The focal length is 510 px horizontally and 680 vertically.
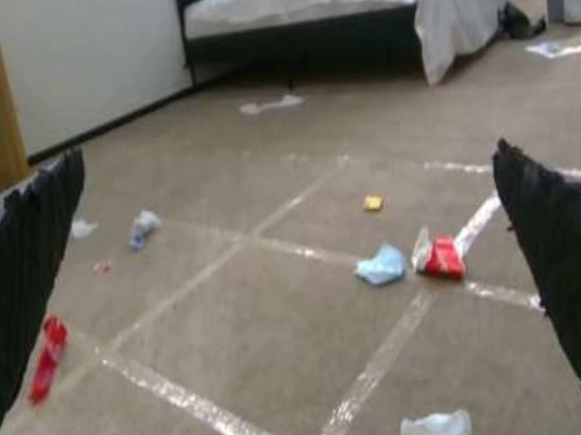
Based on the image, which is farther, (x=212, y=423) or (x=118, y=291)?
(x=118, y=291)

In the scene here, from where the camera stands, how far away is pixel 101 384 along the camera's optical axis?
1104mm

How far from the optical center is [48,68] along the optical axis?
9.714 feet

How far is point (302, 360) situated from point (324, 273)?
28.8 cm

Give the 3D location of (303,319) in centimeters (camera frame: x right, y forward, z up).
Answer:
(2.7, 117.0, -17.3)

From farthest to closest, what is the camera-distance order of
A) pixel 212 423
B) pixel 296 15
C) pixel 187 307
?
1. pixel 296 15
2. pixel 187 307
3. pixel 212 423

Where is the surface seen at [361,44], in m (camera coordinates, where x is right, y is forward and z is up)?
(0.411, 2.951, 0.766)

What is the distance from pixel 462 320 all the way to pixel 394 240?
34.7 centimetres

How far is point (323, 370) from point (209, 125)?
2.068m

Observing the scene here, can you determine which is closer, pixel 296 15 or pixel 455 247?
pixel 455 247

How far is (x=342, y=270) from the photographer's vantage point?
4.319 feet

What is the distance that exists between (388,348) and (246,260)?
1.753 feet

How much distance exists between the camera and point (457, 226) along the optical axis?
138.9cm

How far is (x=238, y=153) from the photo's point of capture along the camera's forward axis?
2.337m

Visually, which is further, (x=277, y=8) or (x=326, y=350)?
(x=277, y=8)

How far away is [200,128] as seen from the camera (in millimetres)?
2912

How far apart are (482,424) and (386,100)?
6.131ft

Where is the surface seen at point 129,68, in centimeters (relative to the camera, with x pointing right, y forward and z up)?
(-113.2, 341.3, 78.2)

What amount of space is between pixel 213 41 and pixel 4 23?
55.25 inches

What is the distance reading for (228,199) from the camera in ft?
6.191

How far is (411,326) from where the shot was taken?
3.547ft

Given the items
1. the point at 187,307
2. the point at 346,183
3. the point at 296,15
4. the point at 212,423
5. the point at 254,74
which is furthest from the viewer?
the point at 254,74

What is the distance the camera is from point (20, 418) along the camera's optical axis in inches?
41.20
